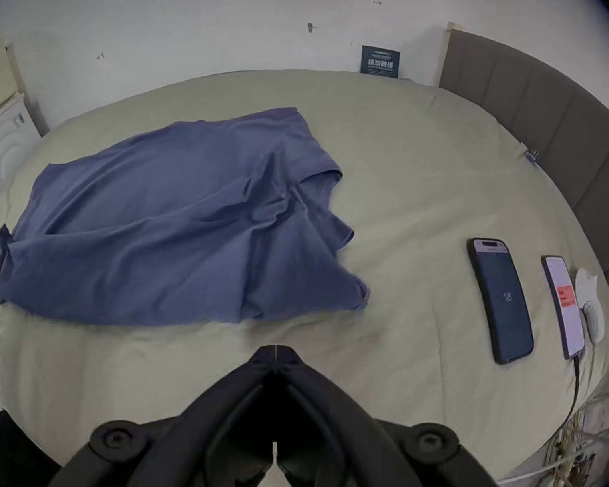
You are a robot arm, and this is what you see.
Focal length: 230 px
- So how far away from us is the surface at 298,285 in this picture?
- The estimated depth of the surface at 298,285 from the camera is 7.5 in.
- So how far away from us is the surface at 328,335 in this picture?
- The estimated depth of the surface at 328,335 from the camera is 6.8 in.
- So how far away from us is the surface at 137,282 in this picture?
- The estimated depth of the surface at 137,282 from the camera is 6.8 in.
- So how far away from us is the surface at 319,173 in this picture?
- The estimated depth of the surface at 319,173 from the camera is 10.8 in.
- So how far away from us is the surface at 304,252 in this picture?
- The estimated depth of the surface at 304,252 from the camera is 8.2 in.
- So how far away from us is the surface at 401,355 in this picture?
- The estimated depth of the surface at 401,355 from the camera is 6.5 in.
